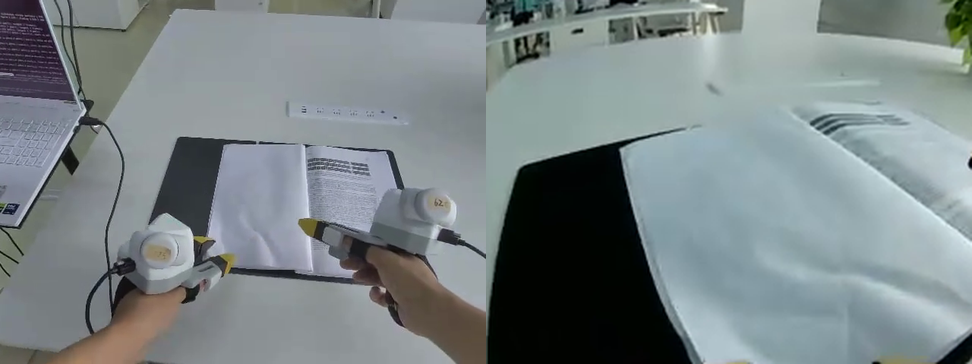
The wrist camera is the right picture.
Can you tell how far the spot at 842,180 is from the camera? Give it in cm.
The distance between the lens and the spot at 842,180 is 25.9 centimeters.
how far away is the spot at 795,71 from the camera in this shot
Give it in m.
The spot at 795,71 sits 0.601 meters from the camera.
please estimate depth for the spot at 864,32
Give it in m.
Relative to the camera, the spot at 864,32 sits at a depth of 3.067 meters.
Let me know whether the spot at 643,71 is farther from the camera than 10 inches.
Yes.
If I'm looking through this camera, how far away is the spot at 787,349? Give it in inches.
Seen from the camera, the spot at 787,349 lies at a depth of 5.8 inches.
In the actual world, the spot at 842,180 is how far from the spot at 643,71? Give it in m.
From the spot at 842,180 to the spot at 643,71 it is 0.476 meters.
